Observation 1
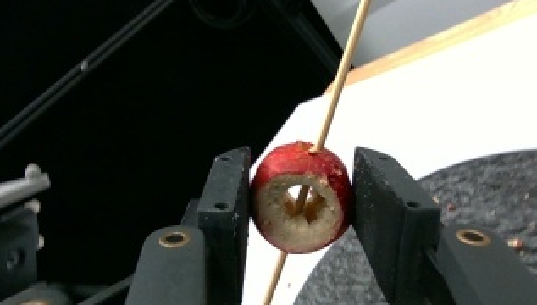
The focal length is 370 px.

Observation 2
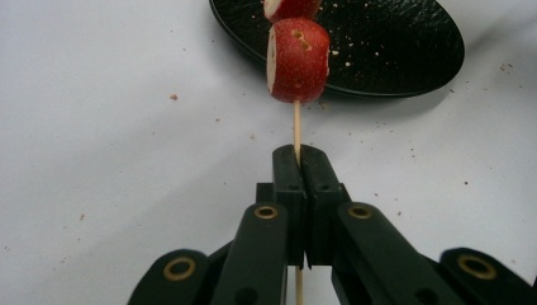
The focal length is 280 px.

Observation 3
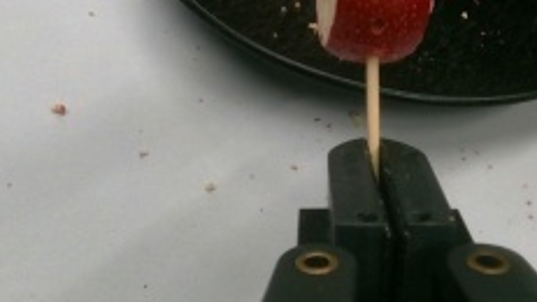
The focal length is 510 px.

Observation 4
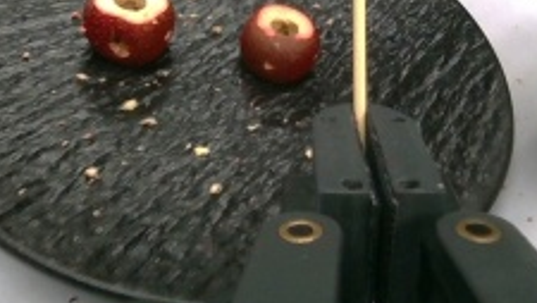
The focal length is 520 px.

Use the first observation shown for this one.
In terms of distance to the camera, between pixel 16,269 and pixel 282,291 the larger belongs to pixel 282,291.
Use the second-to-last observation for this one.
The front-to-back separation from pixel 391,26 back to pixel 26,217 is 6.5 cm.
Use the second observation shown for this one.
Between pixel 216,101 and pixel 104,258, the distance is 10.4 cm.
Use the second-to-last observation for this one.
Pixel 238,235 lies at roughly 14.6 cm from the camera.
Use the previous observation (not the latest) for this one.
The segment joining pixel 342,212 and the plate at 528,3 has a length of 17.7 cm.
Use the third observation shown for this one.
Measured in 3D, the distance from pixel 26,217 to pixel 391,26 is 11.5 cm.
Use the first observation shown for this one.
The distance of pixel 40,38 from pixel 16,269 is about 111.2 cm.
